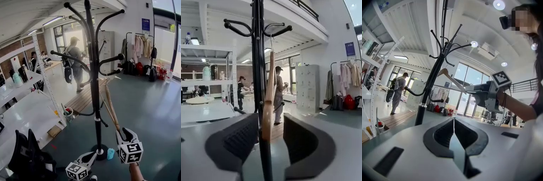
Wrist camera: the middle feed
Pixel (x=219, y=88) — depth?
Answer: About 5.35 m.
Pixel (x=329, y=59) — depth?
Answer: About 2.75 m.
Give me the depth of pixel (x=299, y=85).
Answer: About 3.66 m.
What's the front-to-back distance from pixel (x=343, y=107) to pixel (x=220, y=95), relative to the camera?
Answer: About 2.98 m.
